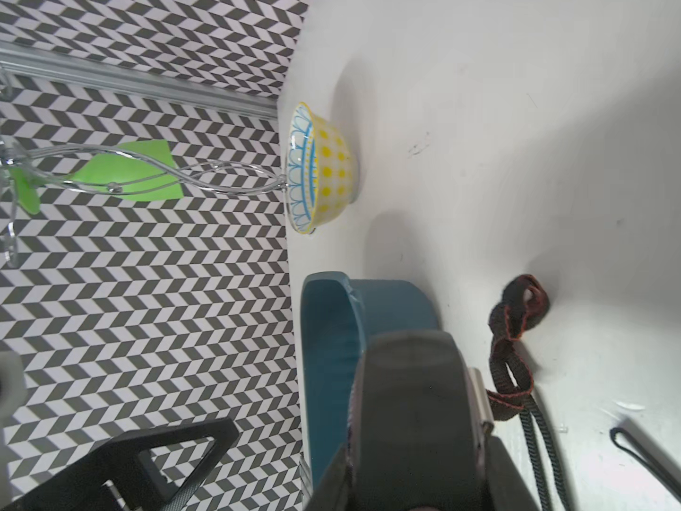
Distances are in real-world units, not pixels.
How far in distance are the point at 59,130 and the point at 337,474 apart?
0.696 m

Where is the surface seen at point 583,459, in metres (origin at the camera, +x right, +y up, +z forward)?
(0.109, -0.085, 0.123)

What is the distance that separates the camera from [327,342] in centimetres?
31.6

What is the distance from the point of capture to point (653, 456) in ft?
0.322

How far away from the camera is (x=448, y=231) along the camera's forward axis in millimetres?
201

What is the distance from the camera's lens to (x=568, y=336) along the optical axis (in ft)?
0.420

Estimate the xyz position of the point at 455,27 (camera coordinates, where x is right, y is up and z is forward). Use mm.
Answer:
(73, 133, 192)

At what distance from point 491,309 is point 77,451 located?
0.692 m

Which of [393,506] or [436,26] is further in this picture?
[436,26]

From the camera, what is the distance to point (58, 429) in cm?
56.5

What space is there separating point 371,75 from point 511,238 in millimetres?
210

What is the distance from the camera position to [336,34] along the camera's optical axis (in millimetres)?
371

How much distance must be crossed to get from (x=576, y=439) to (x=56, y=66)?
76.3 cm

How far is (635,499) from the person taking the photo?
10.5 cm

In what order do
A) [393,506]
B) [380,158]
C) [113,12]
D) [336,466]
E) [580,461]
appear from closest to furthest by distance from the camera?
[393,506], [336,466], [580,461], [380,158], [113,12]

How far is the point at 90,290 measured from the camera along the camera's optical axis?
581 millimetres

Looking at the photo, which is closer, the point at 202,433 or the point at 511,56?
the point at 511,56

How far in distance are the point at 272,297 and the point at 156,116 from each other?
1.187ft

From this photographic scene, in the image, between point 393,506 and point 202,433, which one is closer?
point 393,506

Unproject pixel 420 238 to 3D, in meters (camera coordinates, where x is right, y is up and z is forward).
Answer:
(0.062, 0.011, 0.231)

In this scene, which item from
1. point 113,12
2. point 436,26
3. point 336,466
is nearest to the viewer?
point 336,466

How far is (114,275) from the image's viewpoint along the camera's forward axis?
59.4 cm
